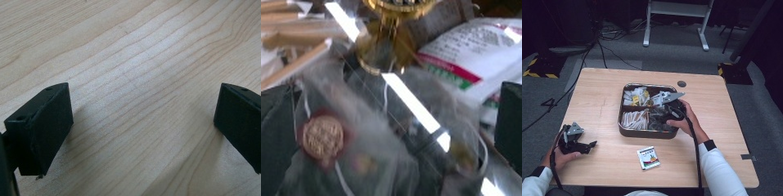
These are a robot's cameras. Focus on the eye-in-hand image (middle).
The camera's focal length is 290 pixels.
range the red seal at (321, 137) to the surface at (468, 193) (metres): 0.060
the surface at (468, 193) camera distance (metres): 0.114
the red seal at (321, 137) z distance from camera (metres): 0.109
